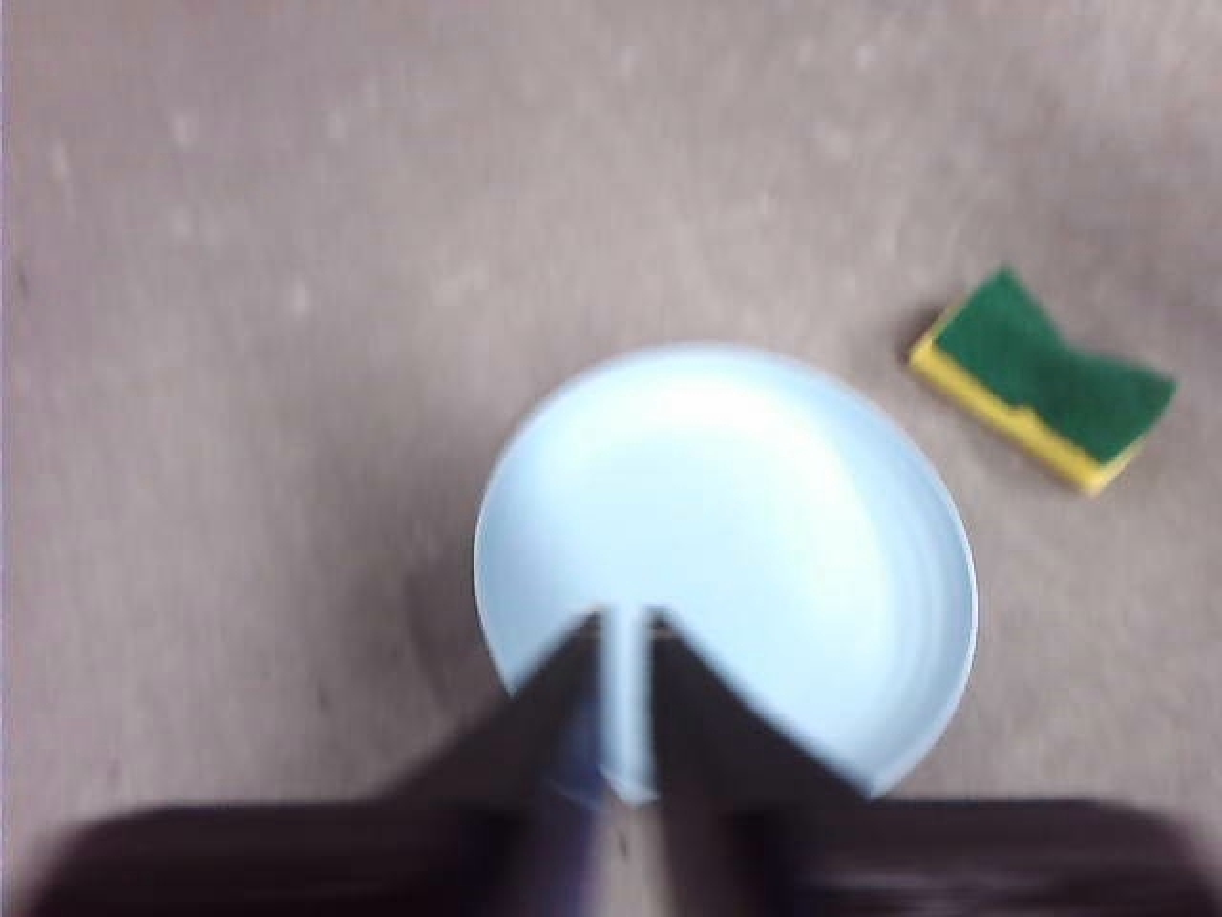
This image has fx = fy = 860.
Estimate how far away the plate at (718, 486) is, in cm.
35.9
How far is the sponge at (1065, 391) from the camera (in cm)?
37.7
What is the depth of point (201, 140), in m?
0.486
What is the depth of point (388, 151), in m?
0.493
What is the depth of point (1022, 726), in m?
0.345
